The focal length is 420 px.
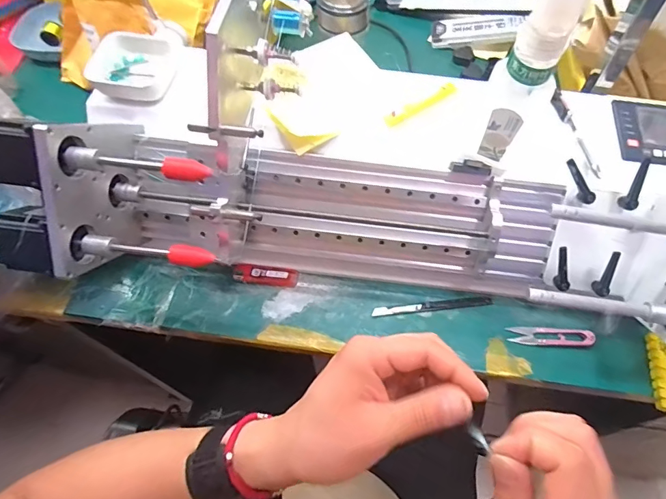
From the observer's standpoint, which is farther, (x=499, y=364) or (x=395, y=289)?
(x=395, y=289)

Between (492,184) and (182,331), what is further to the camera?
(182,331)

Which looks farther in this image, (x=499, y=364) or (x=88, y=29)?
(x=88, y=29)

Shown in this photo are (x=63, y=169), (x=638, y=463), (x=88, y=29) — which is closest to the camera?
(x=63, y=169)

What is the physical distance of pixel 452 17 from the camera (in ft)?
2.613

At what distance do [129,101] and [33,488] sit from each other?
0.401 metres

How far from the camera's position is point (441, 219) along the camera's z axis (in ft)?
1.524

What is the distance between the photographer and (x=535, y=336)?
0.474 m

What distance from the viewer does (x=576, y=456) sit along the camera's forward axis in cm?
20.0

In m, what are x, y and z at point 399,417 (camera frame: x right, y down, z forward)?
(0.042, 0.104, 0.254)

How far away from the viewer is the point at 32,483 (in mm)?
350

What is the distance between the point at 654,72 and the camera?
1.781 feet

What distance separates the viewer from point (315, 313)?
518mm

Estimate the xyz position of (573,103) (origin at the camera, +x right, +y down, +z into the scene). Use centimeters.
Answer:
(28.7, -17.4, 46.9)

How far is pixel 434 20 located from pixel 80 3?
0.580m

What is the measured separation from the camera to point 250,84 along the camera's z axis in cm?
44.6

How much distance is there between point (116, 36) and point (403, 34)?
0.501 metres

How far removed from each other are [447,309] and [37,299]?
484 millimetres

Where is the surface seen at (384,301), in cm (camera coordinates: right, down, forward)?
(6.6, 6.5, 51.5)

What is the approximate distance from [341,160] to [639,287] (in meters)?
0.363

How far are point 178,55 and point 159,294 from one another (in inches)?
11.38

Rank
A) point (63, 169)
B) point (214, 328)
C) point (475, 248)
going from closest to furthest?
point (63, 169) → point (475, 248) → point (214, 328)

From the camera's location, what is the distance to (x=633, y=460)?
39.75 inches
